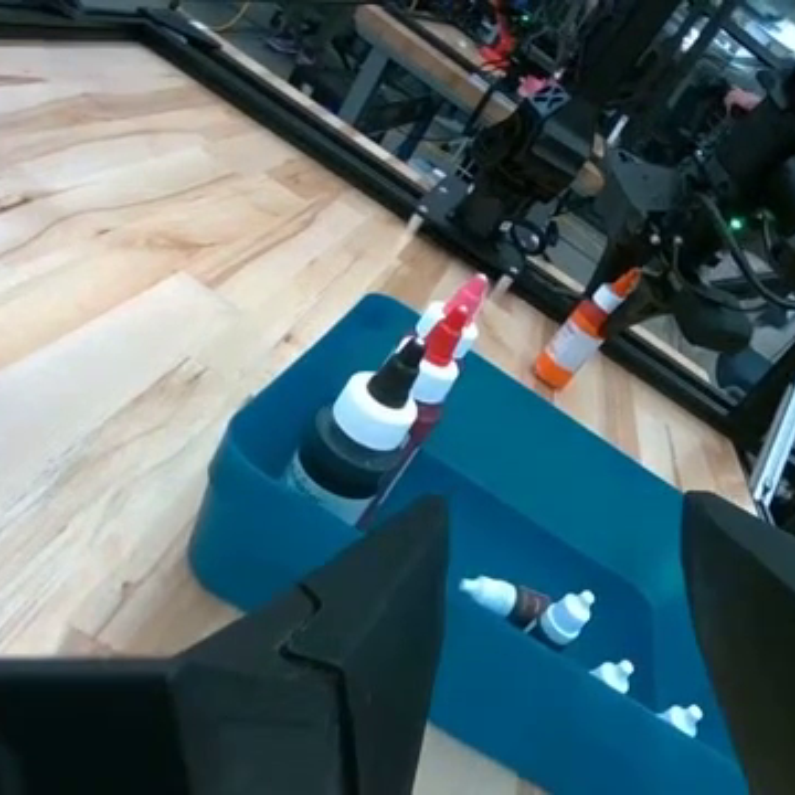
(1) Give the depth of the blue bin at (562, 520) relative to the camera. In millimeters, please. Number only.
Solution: 439
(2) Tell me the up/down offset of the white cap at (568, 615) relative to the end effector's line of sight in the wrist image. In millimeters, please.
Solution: 143 down
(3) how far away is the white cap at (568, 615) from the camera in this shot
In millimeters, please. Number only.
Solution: 320
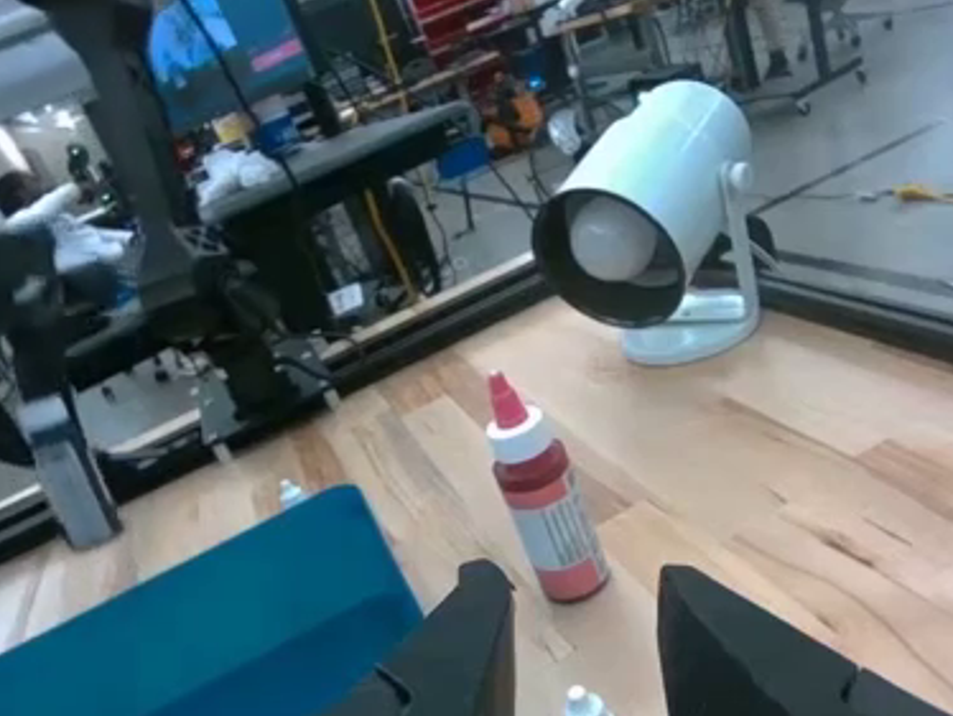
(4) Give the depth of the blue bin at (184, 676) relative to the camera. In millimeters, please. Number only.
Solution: 447
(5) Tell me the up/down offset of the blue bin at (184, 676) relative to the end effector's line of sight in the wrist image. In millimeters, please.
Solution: 214 down
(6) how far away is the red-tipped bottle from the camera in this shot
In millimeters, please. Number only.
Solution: 369
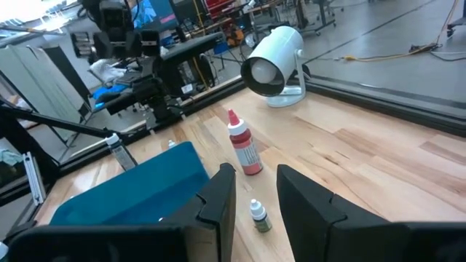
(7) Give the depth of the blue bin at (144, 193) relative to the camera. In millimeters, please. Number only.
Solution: 447
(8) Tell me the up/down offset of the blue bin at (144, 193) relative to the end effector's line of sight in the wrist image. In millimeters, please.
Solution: 211 down
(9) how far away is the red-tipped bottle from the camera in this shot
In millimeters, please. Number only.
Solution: 370
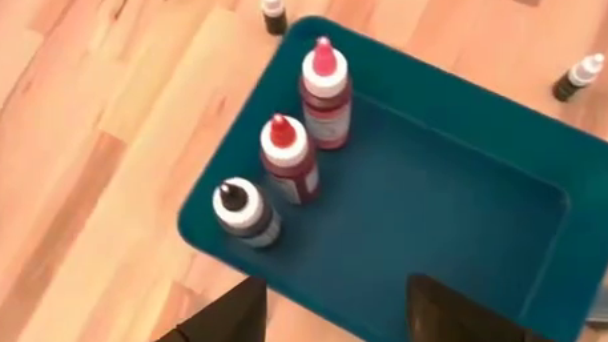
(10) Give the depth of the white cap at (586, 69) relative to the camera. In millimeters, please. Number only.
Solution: 312
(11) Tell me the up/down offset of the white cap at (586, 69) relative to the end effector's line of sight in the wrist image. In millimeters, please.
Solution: 53 up
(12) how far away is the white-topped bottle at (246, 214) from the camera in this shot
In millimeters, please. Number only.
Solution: 248
